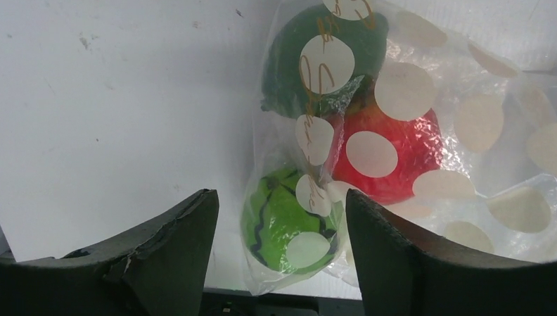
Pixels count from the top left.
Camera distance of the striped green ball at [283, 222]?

20.7 centimeters.

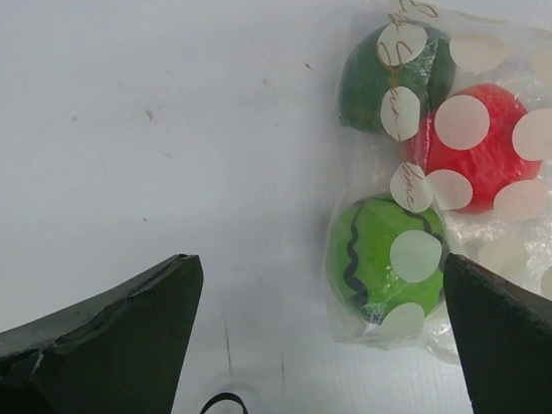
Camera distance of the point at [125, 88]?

37.3 centimeters.

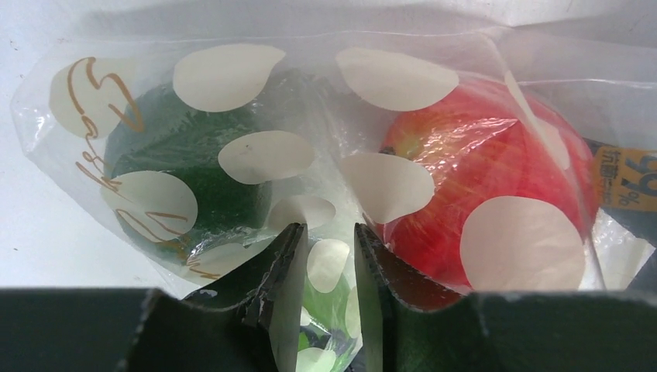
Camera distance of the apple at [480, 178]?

12.9 centimeters.

